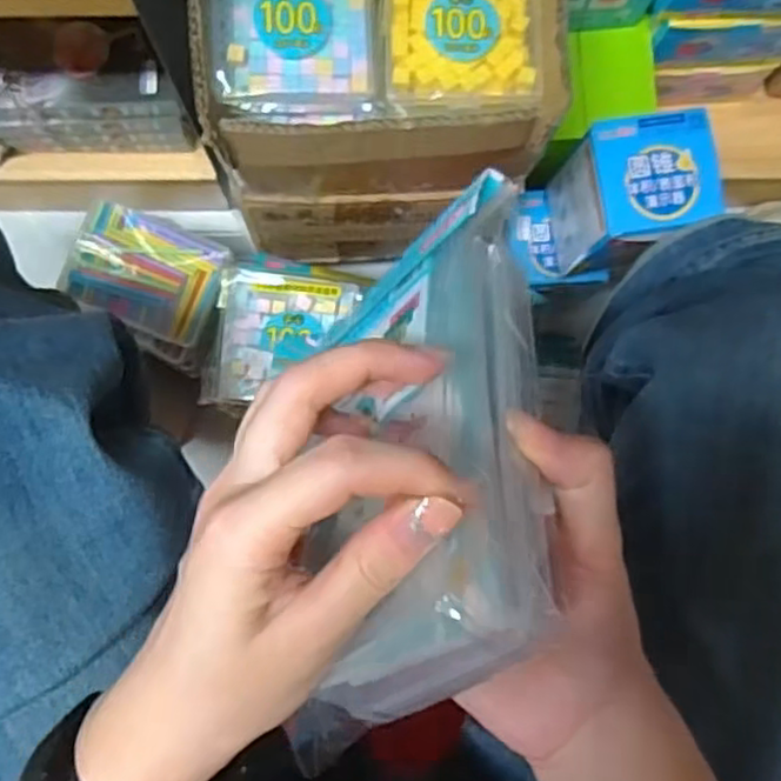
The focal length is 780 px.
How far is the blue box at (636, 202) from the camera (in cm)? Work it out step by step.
Edges: (548, 214), (716, 146)
Actual span ~ 14.1 cm
Span in the image = sqrt((716 - 548)**2 + (214 - 146)**2) = 181 px
Distance = focal length * actual span / span in the image = 780 * 14.1 / 181 = 60.8 cm
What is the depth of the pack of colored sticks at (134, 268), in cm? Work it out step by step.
Edges: (74, 240), (213, 310)
Actual span ~ 12.3 cm
Span in the image = sqrt((213 - 74)**2 + (310 - 240)**2) = 156 px
Distance = focal length * actual span / span in the image = 780 * 12.3 / 156 = 61.5 cm
